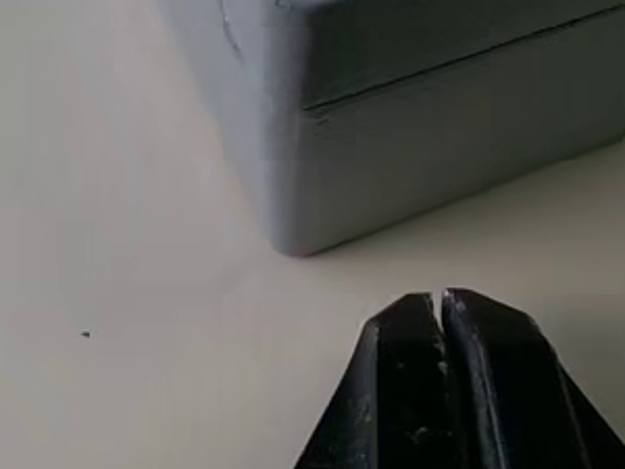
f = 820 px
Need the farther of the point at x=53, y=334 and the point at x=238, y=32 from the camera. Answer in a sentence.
I'd go with the point at x=53, y=334.
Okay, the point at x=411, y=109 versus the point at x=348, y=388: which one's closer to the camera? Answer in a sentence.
The point at x=348, y=388 is closer to the camera.
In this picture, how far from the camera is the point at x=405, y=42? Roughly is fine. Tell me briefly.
Around 8 centimeters.
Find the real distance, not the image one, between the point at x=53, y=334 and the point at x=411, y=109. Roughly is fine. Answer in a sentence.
I get 6 centimeters.
